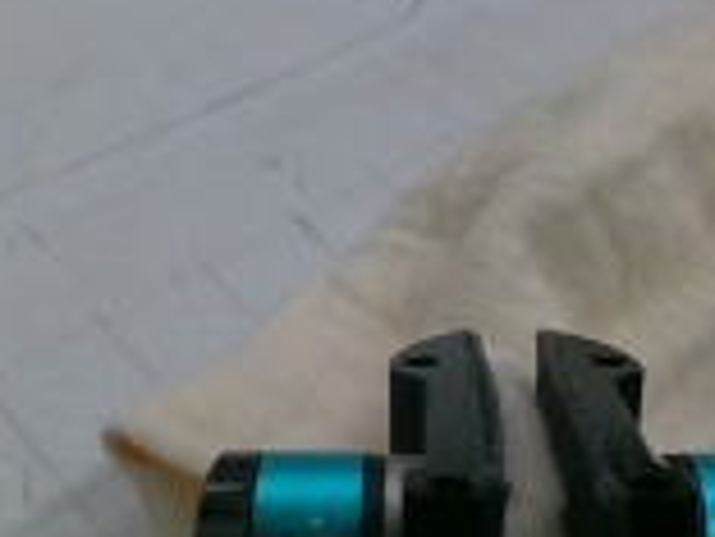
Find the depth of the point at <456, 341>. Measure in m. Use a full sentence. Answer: Looking through the camera, the point at <456, 341> is about 0.103 m away.
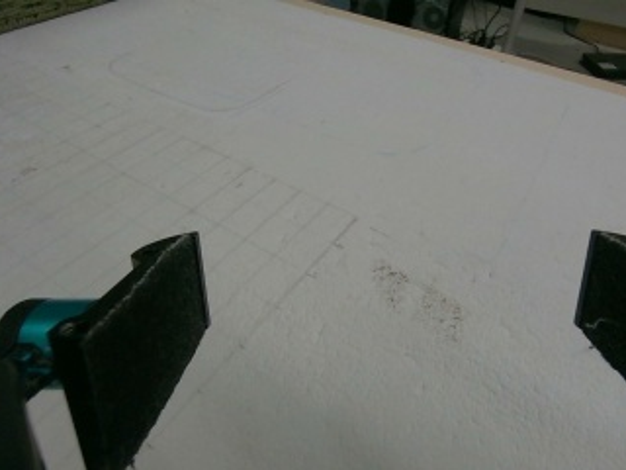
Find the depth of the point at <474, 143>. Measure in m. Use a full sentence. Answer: Looking through the camera, the point at <474, 143> is about 0.287 m away.
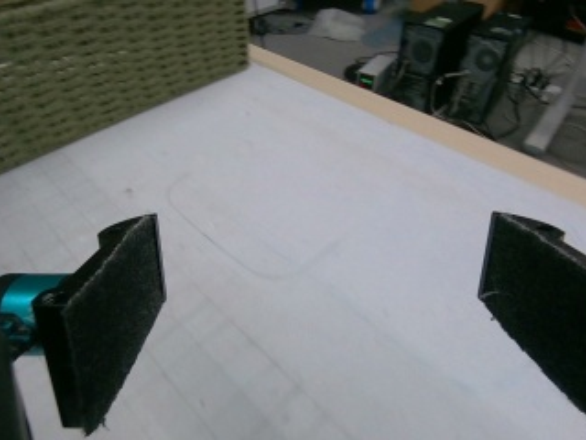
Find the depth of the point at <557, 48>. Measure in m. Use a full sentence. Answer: Looking through the camera, the point at <557, 48> is about 2.100 m away.
